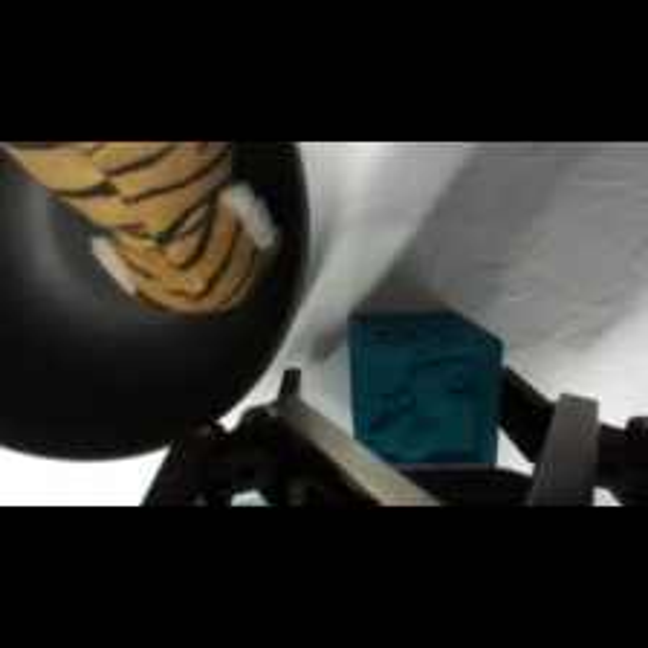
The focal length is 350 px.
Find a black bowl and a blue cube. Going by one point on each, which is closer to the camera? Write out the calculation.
Black bowl: pixel (85, 374), depth ≈ 16.3 cm
Blue cube: pixel (426, 389), depth ≈ 13.4 cm
Compare the depths: 13.4 < 16.3
Closer to the camera: blue cube
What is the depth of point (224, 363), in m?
0.15
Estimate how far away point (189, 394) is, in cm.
14.4
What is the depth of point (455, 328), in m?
0.15
